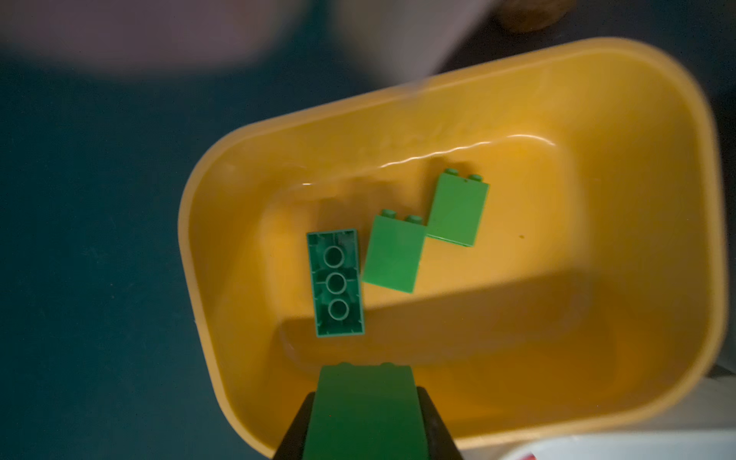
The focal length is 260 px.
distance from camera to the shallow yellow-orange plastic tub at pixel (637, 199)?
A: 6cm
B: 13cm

B

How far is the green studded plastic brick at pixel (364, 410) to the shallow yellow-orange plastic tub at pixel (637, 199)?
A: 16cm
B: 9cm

A

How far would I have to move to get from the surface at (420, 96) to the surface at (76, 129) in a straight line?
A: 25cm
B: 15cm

A

